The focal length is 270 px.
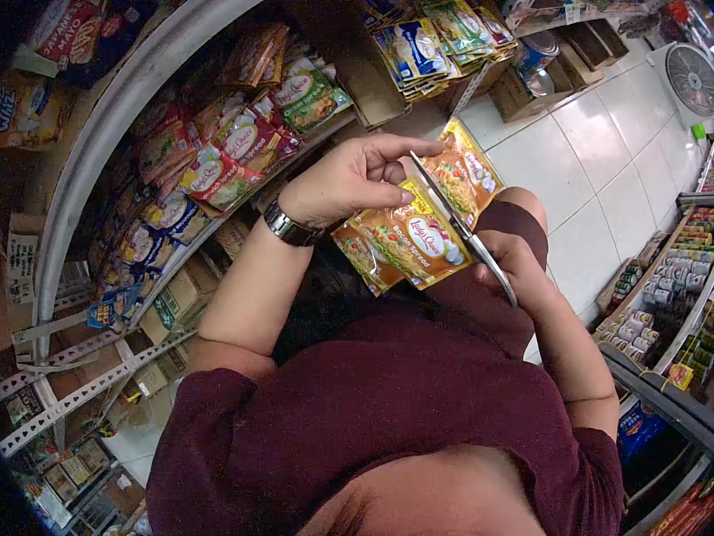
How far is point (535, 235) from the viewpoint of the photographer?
393 mm

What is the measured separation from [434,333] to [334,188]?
0.829 feet

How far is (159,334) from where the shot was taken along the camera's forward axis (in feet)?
1.900

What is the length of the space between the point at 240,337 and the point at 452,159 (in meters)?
0.275

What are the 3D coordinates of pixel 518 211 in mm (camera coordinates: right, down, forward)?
(276, -96, 403)

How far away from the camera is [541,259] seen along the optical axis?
39.4 centimetres

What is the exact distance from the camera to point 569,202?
2.661 feet

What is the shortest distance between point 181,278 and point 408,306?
1.795 feet

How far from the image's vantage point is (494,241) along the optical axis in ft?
0.832

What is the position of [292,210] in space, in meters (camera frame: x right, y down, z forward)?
(-0.056, -0.049, 0.229)

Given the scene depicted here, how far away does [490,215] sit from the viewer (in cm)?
42.1

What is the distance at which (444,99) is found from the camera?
80.3 cm

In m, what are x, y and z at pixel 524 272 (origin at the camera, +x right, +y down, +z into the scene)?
(0.168, 0.005, 0.238)

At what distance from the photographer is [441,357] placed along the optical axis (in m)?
0.358

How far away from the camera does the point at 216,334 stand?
0.901 ft
